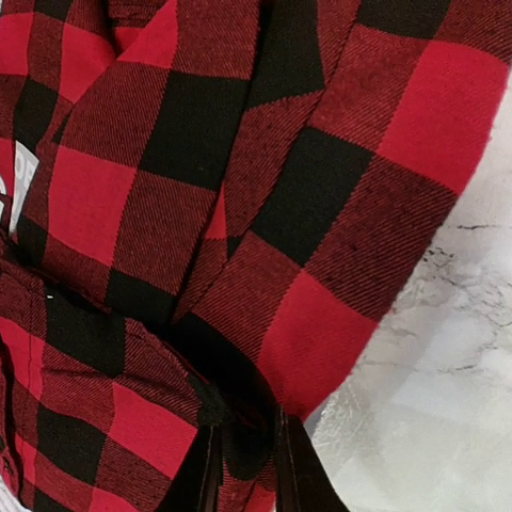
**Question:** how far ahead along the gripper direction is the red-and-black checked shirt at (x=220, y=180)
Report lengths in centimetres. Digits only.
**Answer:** 5.6

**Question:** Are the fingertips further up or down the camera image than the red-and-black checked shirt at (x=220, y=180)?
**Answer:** Down.

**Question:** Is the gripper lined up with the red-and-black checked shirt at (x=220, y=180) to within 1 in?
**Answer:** Nope.

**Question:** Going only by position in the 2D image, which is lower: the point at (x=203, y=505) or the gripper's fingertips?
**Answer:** The point at (x=203, y=505).

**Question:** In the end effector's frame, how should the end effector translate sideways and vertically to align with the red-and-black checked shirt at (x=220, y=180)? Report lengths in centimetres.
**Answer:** left by 0.5, then up by 5.7

